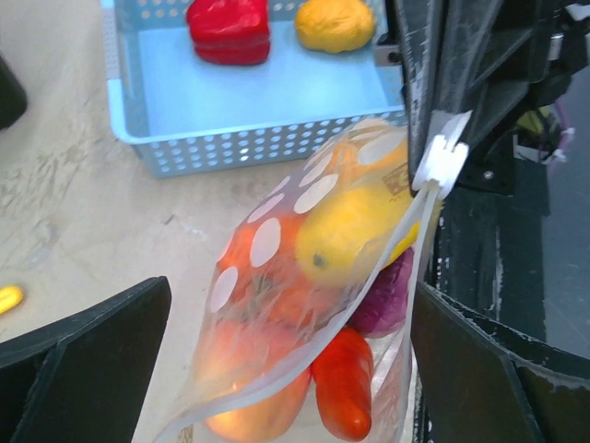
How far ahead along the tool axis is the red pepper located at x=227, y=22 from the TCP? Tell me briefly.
About 34.0 cm along the axis.

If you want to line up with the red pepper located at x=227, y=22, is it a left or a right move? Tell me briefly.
Left, no doubt.

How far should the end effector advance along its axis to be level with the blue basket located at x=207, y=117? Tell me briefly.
Around 28.6 cm forward.

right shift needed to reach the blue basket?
nope

